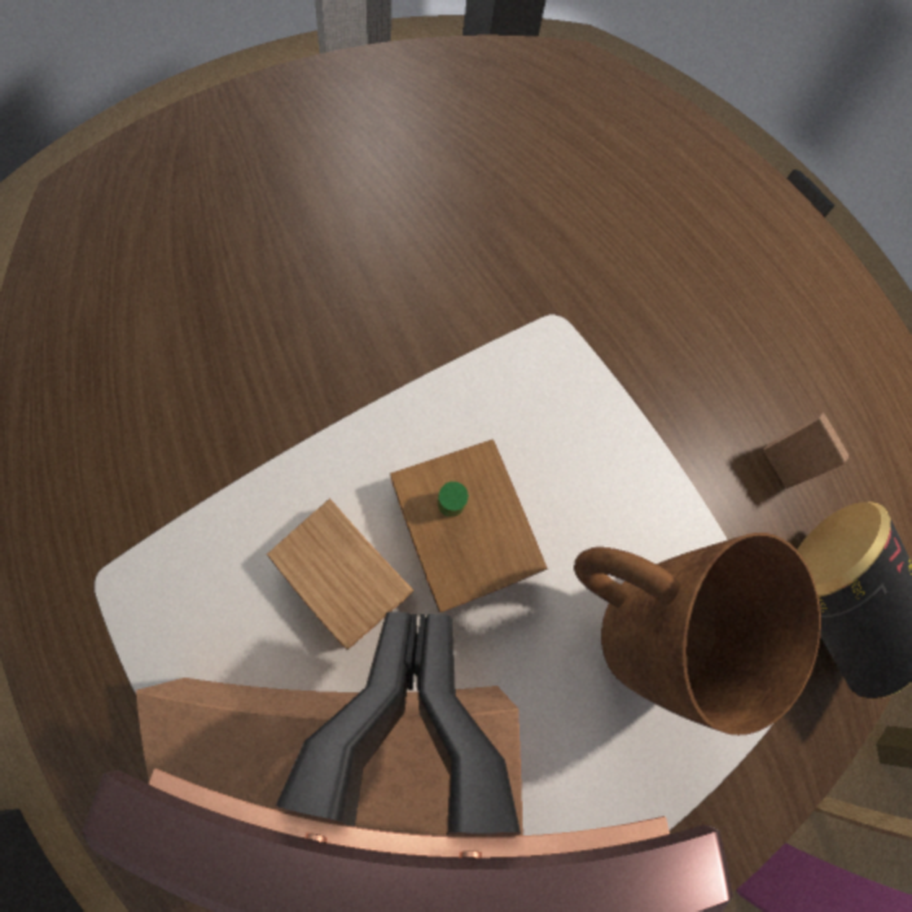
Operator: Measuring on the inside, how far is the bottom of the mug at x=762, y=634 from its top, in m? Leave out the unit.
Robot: 0.067
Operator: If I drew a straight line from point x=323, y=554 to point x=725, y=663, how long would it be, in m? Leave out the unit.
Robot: 0.194
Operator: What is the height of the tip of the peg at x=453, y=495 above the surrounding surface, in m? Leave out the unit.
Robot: 0.014
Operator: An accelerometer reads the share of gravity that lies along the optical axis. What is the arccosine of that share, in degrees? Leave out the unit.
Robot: 20
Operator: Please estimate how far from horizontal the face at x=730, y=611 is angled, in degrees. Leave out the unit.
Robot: 84
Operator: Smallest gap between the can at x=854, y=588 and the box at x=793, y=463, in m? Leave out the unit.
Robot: 0.029
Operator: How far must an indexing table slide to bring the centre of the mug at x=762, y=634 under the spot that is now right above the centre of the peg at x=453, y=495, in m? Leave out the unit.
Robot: 0.122
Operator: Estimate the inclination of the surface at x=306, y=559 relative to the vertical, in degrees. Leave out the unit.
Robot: 90
